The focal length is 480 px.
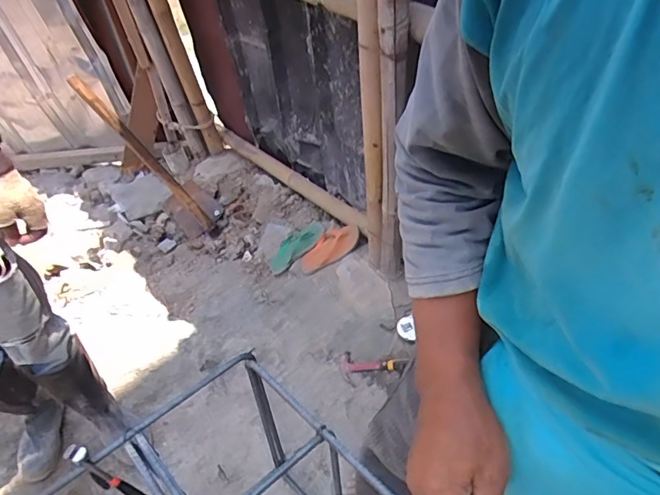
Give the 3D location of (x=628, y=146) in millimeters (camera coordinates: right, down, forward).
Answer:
(117, -40, 190)

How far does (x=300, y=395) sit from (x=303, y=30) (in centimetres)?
95.3

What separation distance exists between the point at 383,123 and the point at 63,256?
122.2 centimetres

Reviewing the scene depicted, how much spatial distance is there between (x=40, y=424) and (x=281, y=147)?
108.4cm

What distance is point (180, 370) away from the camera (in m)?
1.37

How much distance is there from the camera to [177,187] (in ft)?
5.09

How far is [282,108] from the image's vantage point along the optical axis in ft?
4.94

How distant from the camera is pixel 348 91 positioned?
4.053 ft

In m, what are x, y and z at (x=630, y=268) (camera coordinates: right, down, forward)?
(0.130, 0.009, 0.209)

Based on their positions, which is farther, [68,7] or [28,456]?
[68,7]

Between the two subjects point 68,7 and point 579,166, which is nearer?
point 579,166

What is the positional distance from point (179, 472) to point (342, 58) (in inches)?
42.63

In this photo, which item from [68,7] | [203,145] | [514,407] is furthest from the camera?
[203,145]

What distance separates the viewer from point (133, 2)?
4.826 ft

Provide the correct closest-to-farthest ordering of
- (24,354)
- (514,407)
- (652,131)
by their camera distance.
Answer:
1. (652,131)
2. (514,407)
3. (24,354)

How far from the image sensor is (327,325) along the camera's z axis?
4.615ft

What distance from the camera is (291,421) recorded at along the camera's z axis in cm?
123.4

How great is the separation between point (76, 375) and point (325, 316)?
0.66 m

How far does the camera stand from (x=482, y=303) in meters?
0.38

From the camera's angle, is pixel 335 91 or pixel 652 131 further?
pixel 335 91

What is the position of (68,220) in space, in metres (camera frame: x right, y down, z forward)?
(-0.936, -0.096, 1.734)

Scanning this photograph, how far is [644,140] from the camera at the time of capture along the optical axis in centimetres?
18.4

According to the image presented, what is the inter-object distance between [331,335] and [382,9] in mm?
879
